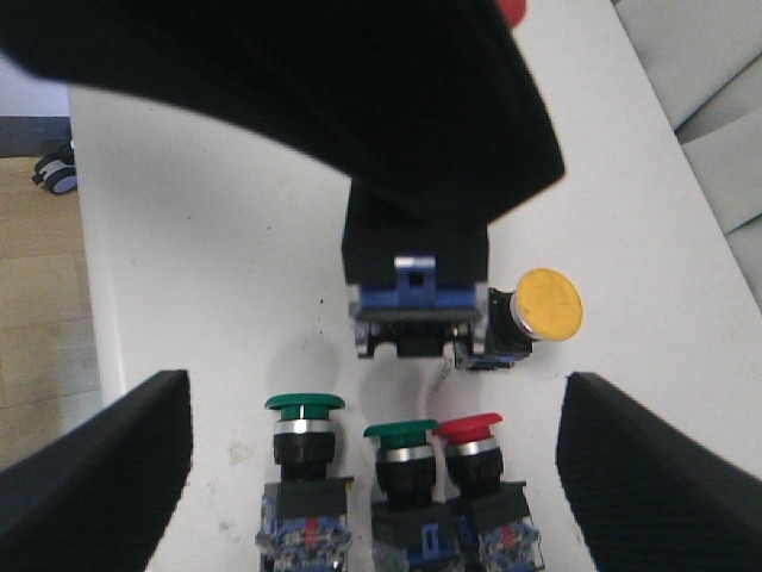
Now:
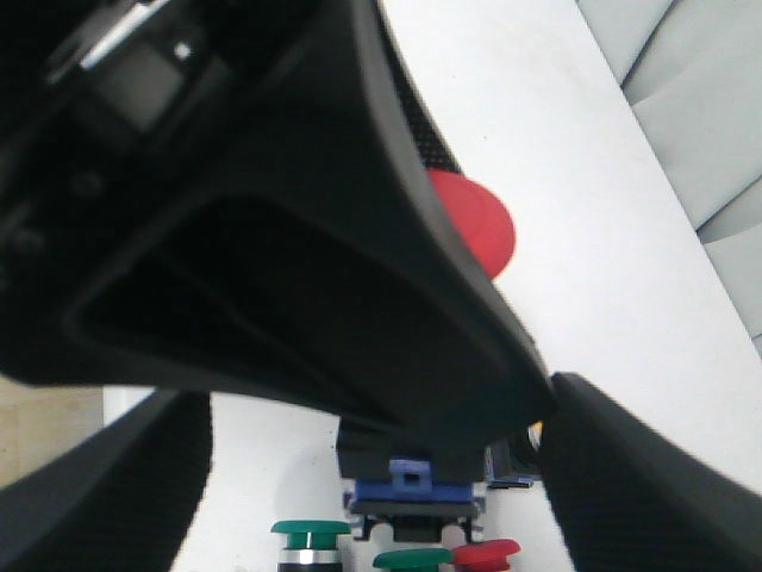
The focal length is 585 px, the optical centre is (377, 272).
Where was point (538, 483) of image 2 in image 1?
[519, 363]
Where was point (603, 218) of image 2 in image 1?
[584, 115]
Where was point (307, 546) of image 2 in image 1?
[301, 417]
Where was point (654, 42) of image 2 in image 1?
out of view
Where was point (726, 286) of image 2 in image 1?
[703, 184]
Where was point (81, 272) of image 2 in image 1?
out of view
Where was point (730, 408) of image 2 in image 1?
[702, 297]
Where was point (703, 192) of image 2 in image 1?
[683, 90]
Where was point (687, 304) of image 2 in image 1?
[664, 199]
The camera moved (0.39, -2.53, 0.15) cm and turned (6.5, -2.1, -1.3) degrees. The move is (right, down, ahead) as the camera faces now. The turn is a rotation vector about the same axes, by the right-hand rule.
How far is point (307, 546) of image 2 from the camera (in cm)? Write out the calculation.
Match in image 1: (301, 417)
Lens distortion: small
Without the rotation = (301, 417) rotated by (-6.5, 2.1, 1.3) degrees = (316, 487)
Parallax in y = 487 - 546 = -59 px
Pixels from centre = 487 - 272 = 215 px
Depth = (focal length × move down - pixels from centre × move ahead) / parallax = (585 × (-2.53) - 215 × 0.15) / (-59) = (-1480.05 - 32.25) / (-59) = -1512.3 / (-59) = 25.6 cm
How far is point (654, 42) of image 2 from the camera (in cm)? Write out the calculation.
Match in image 1: out of view, so can't triangulate
Depth by eye ≈ 57.5 cm
